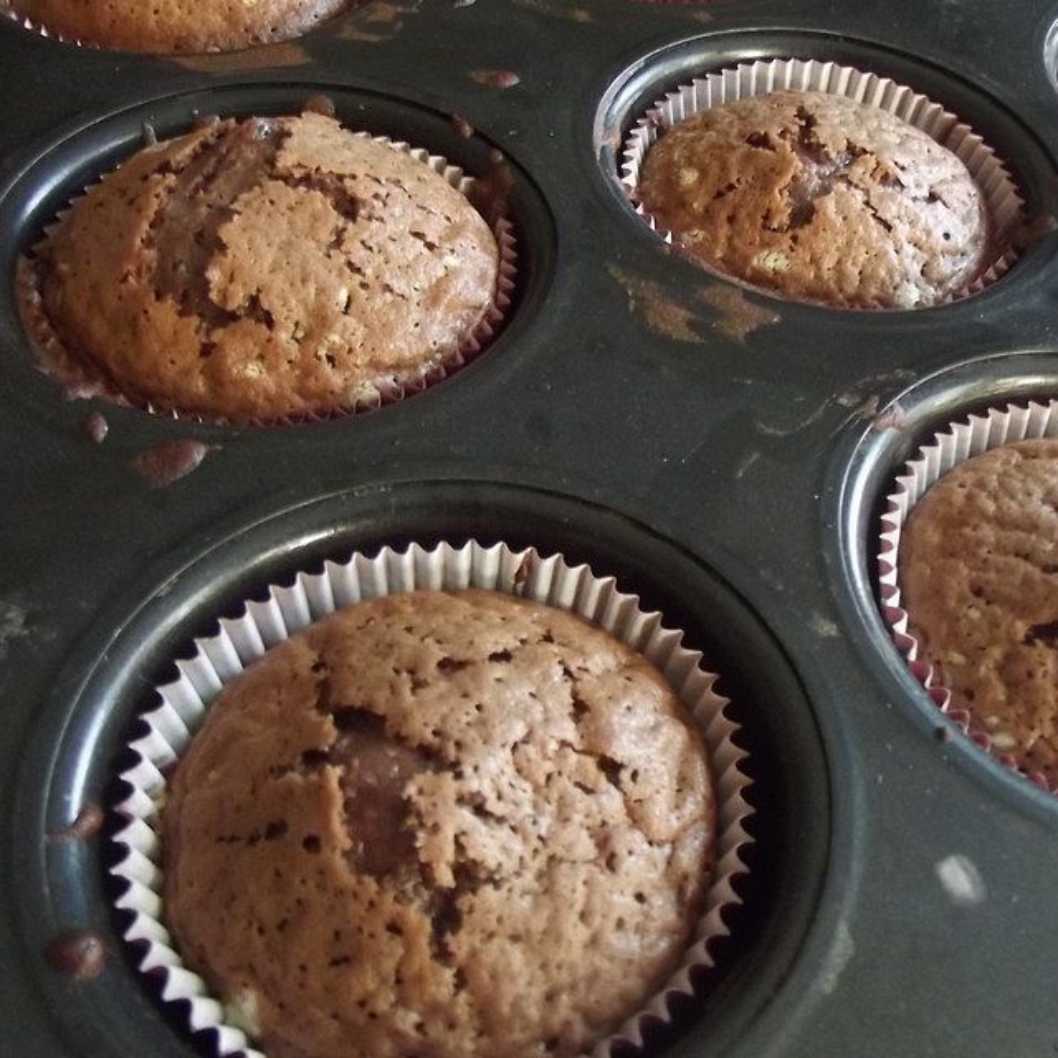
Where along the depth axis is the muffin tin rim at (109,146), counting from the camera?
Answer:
23.7 cm.
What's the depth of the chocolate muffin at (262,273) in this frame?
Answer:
21.7 cm.
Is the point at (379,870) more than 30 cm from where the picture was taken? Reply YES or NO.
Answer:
NO.
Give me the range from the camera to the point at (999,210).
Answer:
25.6 cm.
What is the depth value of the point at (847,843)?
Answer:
17.6 cm.
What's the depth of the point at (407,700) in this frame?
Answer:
18.3 cm.
